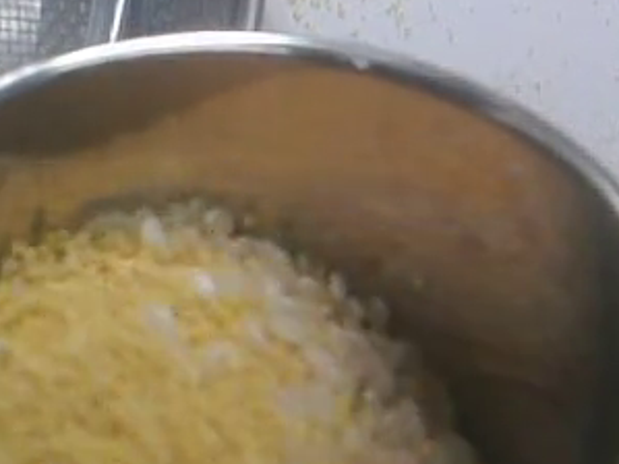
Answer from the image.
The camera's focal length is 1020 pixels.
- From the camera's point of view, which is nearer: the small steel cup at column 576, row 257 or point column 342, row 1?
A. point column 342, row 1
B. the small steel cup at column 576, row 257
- B.
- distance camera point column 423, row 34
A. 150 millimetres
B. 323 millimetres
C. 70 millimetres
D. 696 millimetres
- B.
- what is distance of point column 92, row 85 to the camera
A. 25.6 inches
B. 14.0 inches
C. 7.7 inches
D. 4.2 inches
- D.
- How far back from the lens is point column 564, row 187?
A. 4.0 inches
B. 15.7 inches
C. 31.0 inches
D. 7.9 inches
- A.
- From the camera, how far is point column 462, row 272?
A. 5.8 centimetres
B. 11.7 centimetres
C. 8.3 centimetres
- B.
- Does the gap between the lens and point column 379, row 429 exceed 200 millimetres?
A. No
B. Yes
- A.
